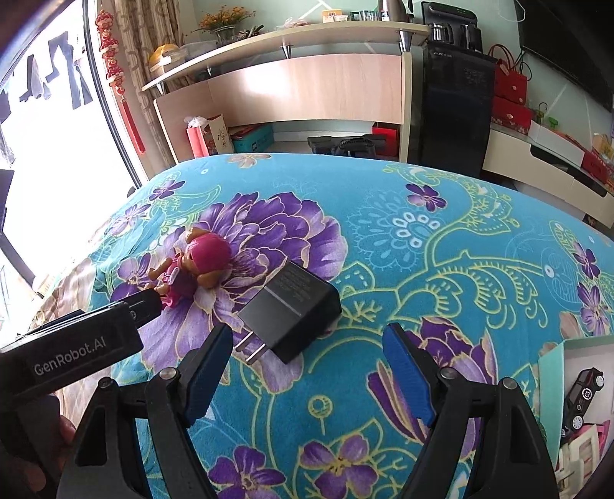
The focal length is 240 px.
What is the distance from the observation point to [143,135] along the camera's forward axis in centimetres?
95.3

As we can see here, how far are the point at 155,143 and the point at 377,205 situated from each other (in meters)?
1.431

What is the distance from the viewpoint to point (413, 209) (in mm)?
206

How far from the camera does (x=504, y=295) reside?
0.448 feet

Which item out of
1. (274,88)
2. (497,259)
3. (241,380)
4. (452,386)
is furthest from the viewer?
(274,88)

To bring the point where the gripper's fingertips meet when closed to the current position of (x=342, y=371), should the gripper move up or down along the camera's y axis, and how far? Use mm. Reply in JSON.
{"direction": "down", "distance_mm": 27}

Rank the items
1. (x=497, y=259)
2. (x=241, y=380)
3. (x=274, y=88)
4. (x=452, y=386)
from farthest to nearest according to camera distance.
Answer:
(x=274, y=88) > (x=497, y=259) > (x=241, y=380) > (x=452, y=386)

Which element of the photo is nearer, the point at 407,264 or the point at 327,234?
the point at 407,264

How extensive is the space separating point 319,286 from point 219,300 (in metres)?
0.085

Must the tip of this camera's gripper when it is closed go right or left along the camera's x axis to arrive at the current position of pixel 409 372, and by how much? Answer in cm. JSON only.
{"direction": "right", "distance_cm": 4.0}

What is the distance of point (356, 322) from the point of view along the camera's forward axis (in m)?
0.147

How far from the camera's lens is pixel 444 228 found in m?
0.186

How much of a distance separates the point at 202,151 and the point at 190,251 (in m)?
1.221

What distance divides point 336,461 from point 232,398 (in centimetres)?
7.1

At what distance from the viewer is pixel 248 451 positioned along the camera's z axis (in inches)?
3.82

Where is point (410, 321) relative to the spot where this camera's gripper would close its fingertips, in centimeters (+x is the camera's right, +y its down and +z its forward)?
(6.8, 0.2, 1.3)

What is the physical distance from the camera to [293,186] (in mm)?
259

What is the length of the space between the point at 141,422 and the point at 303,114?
4.754 feet

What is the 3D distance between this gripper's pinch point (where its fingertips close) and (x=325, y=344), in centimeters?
2.1

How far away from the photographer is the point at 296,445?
9.9 cm

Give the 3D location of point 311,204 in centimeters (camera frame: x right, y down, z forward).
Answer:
(0.5, -6.0, 23.2)

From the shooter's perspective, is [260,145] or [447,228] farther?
[260,145]

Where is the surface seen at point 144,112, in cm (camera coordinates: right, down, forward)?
(-91.7, -85.7, 88.5)

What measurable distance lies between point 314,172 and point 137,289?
23.9 centimetres

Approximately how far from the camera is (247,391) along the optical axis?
124 millimetres

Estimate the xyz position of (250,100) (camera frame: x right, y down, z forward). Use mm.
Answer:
(-344, -1012, 1171)
